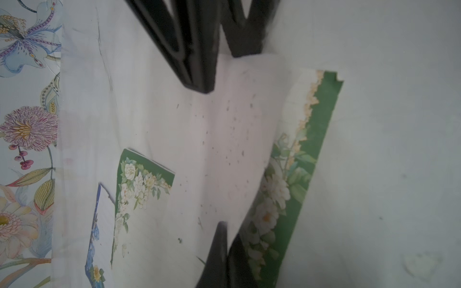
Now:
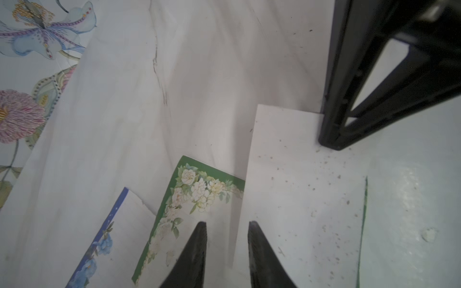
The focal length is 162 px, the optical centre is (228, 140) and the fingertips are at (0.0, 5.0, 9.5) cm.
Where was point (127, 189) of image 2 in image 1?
[100, 184]
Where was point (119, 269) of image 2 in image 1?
[105, 252]
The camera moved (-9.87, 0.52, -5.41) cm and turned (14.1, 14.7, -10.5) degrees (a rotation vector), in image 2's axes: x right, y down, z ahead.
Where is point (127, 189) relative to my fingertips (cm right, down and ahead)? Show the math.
Match in image 1: (100, 184)
Lens distortion: small
Without the rotation = (100, 184) rotated by (-14.1, -14.7, 10.5) degrees = (-23, 213)
Shift in x = -23 − 127 = -150 px
Pixels from centre = -23 − 228 = -251 px
Depth = (focal length × move right − pixels from centre × move ahead) ÷ shift = (162 × (-9.87) − (-251) × (-5.41)) ÷ (-150) = (-1598.94 − 1357.91) ÷ (-150) = -2956.85 ÷ (-150) = 19.7 cm
Right of the camera ≈ -12.3 cm
Down from the camera ≈ 5.6 cm
Offset = (right, down, depth) − fingertips = (-12.3, 5.6, 19.7) − (0.0, 5.0, 9.5) = (-12.3, 0.6, 10.2) cm
Between the fingers? no
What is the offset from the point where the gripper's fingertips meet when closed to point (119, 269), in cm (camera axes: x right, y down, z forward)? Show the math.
Match in image 1: (105, 252)
Lens distortion: small
Without the rotation = (105, 252) rotated by (-14.1, -14.7, 10.5) degrees = (-76, 339)
Shift in x = -76 − 119 = -195 px
Pixels from centre = -76 − 228 = -304 px
Depth = (focal length × move right − pixels from centre × move ahead) ÷ shift = (162 × (-9.87) − (-304) × (-5.41)) ÷ (-195) = (-1598.94 − 1644.64) ÷ (-195) = -3243.58 ÷ (-195) = 16.6 cm
Right of the camera ≈ -11.2 cm
Down from the camera ≈ 12.5 cm
Offset = (right, down, depth) − fingertips = (-11.2, 12.5, 16.6) − (0.0, 5.0, 9.5) = (-11.2, 7.5, 7.1) cm
Between the fingers? no
